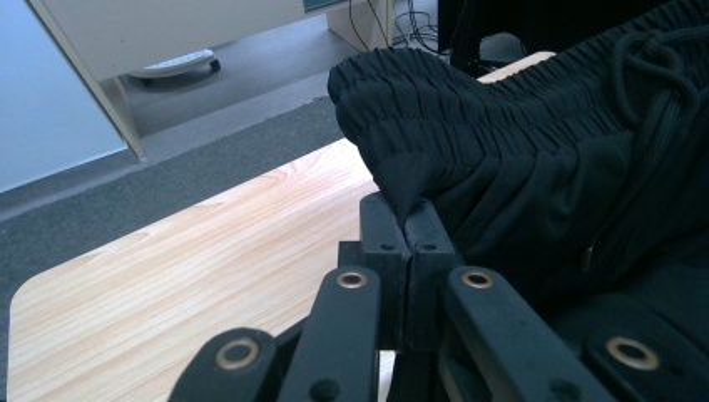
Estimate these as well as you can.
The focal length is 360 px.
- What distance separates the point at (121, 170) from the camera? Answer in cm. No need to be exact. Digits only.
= 135
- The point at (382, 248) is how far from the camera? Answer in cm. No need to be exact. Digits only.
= 8
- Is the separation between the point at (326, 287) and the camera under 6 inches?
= Yes.
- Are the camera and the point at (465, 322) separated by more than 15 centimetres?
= No.
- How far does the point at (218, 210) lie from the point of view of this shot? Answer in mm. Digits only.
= 411
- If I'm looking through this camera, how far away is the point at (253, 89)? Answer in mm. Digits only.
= 1639
